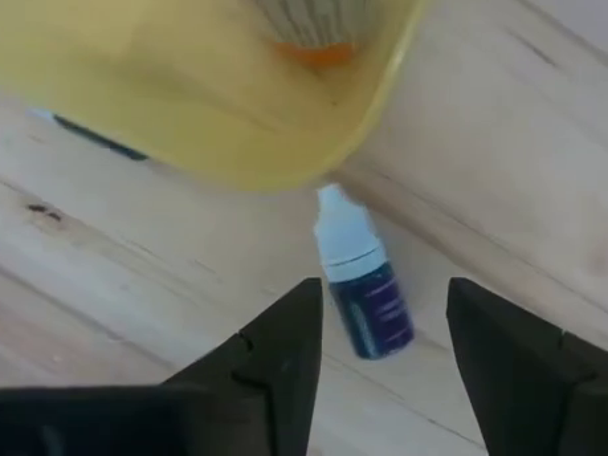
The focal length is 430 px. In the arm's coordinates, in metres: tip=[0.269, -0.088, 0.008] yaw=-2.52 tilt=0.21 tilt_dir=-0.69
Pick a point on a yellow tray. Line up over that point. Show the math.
Yellow tray: pixel (135, 53)
Spot straight below the gripper: (384, 280)
Error right in the image ≈ -0.072 m
Error up in the image ≈ 0.064 m
Image right, in the arm's axes = (cos(yaw), sin(yaw)) = (cos(-2.52), sin(-2.52)) = (-0.813, -0.582)
Image up, in the arm's axes = (-sin(yaw), cos(yaw)) = (0.582, -0.813)
Move = error right × image right + error up × image up = -0.072 × (-0.813, -0.582) + 0.064 × (0.582, -0.813) = (0.096, -0.010) m
New position = tip + move = (0.269, -0.088) + (0.096, -0.010) = (0.365, -0.098) m
Length of the move = √(0.096² + (-0.010)²) = 0.097 m
Already lined up (within 0.02 m)? 0.097 ≥ 0.02, so no
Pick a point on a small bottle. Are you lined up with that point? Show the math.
Small bottle: pixel (359, 271)
Spot straight below the gripper: (384, 280)
Error right in the image ≈ -0.006 m
Error up in the image ≈ 0.003 m
Image right, in the arm's axes = (cos(yaw), sin(yaw)) = (cos(-2.52), sin(-2.52)) = (-0.813, -0.582)
Image up, in the arm's axes = (-sin(yaw), cos(yaw)) = (0.582, -0.813)
Move = error right × image right + error up × image up = -0.006 × (-0.813, -0.582) + 0.003 × (0.582, -0.813) = (0.007, 0.001) m
New position = tip + move = (0.269, -0.088) + (0.007, 0.001) = (0.276, -0.087) m
Length of the move = √(0.007² + 0.001²) = 0.007 m
Lined up (within 0.02 m)? 0.007 < 0.02, so yes
